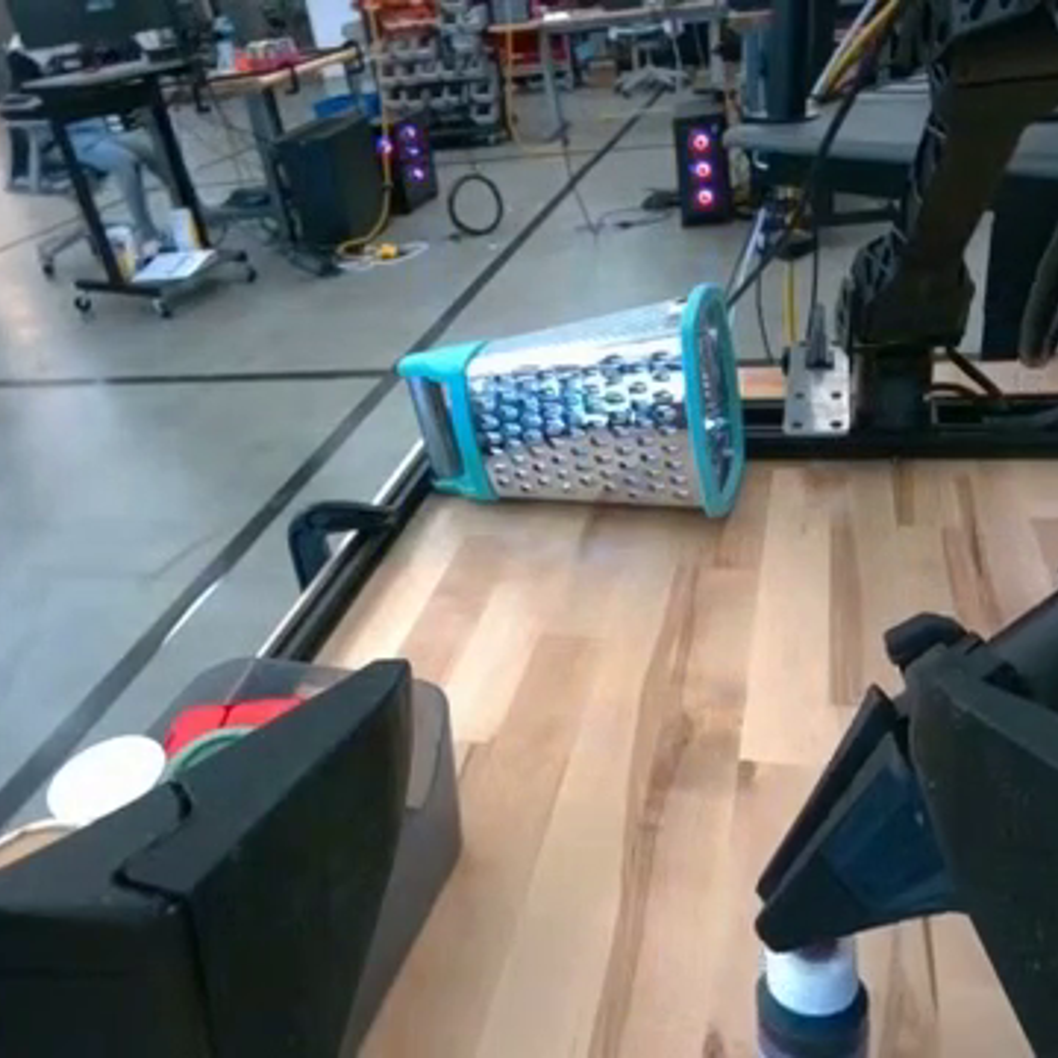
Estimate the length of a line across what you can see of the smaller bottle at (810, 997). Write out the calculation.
Actual span ~ 3.3 cm
Endpoints: (756, 997), (865, 997)
Span in pixels = 865 - 756 = 109 px
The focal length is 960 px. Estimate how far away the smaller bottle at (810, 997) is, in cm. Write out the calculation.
Depth = focal length * actual span / span in pixels = 960 * 3.3 / 109 = 29.1 cm
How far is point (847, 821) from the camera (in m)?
0.259
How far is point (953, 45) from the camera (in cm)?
41.9
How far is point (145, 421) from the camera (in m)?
3.187
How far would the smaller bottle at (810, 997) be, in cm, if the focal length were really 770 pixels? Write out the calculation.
Depth = focal length * actual span / span in pixels = 770 * 3.3 / 109 = 23.3 cm
